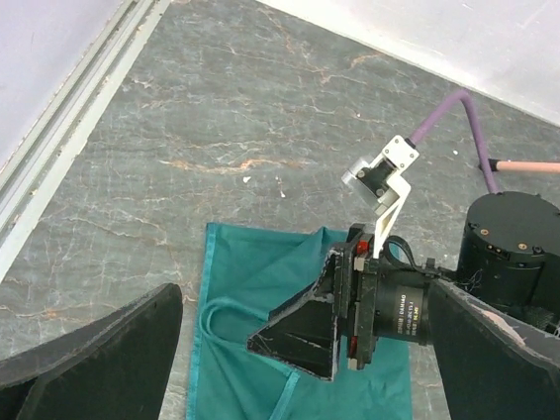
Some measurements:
How much left-right adjustment before the fingers are lined up with the point at column 397, row 315? Answer in a sentence.
It comes to 6.6 centimeters to the right.

From where this photo was taken, how far away is the point at column 397, row 315? Tell me briefly.
Looks like 30.4 centimeters.

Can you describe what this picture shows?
A black robotic arm with a gripper and a small wrist-mounted camera reaches over a teal cloth lying on a grey marbled surface, with two dark gripper fingers at the bottom edges of the view.

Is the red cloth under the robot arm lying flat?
The cloth is teal, not red, and it's a bit wrinkled.

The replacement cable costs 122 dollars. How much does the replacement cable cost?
The replacement cable costs 122 dollars.

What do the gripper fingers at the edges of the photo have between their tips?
Nothing, they are open and empty.

